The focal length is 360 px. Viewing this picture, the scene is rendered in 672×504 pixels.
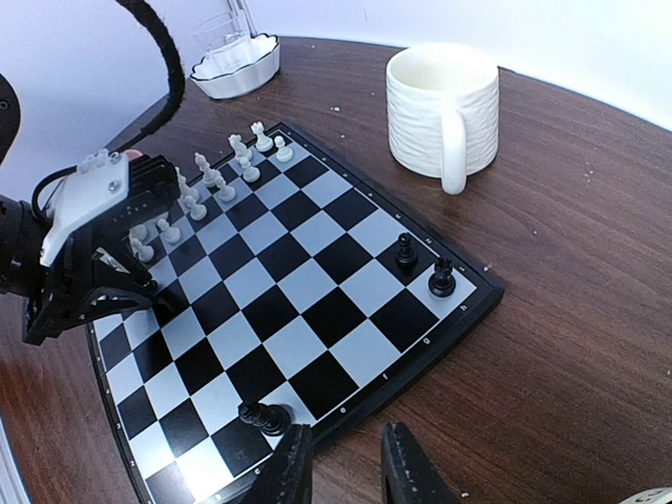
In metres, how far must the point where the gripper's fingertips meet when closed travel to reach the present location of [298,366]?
0.121

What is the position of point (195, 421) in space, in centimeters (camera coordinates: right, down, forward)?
(-9.4, 11.1, 19.8)

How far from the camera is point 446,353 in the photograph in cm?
20.5

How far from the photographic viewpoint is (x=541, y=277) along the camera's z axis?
225 mm

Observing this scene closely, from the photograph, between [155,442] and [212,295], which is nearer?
[155,442]

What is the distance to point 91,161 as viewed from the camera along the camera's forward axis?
17.2 cm

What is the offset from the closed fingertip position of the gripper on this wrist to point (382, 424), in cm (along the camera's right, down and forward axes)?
(2.3, 5.1, 10.3)

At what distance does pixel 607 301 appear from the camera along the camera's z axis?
20.2 cm

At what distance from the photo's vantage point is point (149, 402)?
0.210 metres

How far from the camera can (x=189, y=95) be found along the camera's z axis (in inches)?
20.17

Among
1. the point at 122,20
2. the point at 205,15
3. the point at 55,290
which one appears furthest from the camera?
the point at 205,15

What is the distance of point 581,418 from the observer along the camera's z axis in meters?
0.166

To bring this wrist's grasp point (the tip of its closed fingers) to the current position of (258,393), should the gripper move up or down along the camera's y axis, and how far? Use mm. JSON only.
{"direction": "down", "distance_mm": 34}

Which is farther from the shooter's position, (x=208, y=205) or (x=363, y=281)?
(x=208, y=205)

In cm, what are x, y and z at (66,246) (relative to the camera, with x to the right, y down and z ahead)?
(-16.7, -0.2, 17.2)

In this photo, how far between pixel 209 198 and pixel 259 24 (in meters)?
0.521

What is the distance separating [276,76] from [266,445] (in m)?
0.473

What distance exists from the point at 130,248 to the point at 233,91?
0.883 feet

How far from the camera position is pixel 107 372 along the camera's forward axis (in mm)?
231

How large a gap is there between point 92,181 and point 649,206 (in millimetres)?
422

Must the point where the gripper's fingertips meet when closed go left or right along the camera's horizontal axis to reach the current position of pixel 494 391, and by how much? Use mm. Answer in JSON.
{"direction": "right", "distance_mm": 91}

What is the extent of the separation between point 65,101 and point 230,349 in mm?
547

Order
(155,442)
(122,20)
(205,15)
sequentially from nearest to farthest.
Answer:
1. (155,442)
2. (122,20)
3. (205,15)

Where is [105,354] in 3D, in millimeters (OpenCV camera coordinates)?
(-194, 87, 241)

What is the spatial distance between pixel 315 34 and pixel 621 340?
640 millimetres

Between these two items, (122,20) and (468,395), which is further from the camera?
(122,20)

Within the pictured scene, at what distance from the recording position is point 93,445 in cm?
21.1
